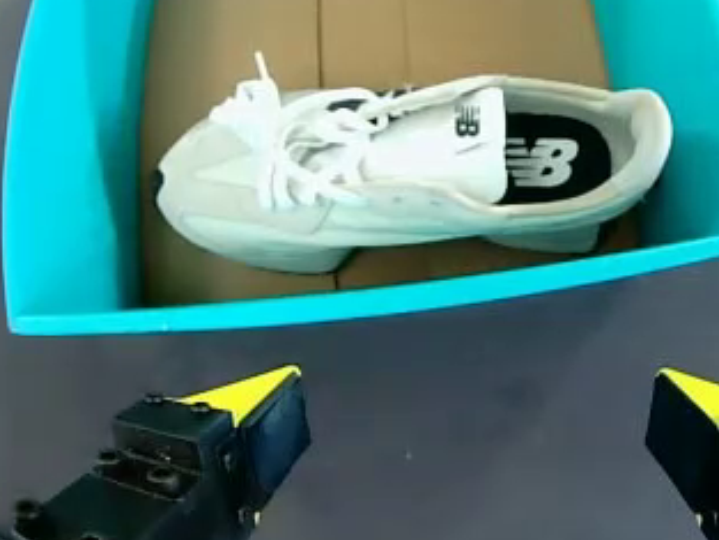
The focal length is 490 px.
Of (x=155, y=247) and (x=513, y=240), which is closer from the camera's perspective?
(x=513, y=240)

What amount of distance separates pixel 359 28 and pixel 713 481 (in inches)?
13.12

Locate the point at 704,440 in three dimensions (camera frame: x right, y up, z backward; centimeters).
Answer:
(6.5, -3.7, -7.4)

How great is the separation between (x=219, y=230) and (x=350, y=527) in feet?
0.728

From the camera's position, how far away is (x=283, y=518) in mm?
323

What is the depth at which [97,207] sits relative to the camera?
10.93 inches

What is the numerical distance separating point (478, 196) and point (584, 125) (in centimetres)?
10.5

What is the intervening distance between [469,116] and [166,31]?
271 mm

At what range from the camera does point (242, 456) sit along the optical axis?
87 millimetres

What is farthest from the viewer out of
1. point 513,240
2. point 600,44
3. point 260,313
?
point 600,44

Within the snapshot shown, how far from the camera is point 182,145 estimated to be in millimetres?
265

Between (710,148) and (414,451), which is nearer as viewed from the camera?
(710,148)

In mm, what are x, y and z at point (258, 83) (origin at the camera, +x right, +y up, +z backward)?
(-57, 94, -238)

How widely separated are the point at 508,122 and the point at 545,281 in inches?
5.00

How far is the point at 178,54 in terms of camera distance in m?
0.329

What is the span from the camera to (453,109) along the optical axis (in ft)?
0.676

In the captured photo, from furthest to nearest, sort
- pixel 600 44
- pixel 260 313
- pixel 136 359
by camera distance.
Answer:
pixel 136 359 → pixel 600 44 → pixel 260 313

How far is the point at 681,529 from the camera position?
0.289m

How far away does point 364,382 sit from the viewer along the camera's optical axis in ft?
1.040

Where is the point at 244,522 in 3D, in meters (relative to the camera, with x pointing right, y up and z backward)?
(-0.025, -0.049, -0.084)

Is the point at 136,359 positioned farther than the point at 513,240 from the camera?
Yes

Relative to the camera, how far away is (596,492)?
29.9 centimetres

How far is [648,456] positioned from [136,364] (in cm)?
38.2
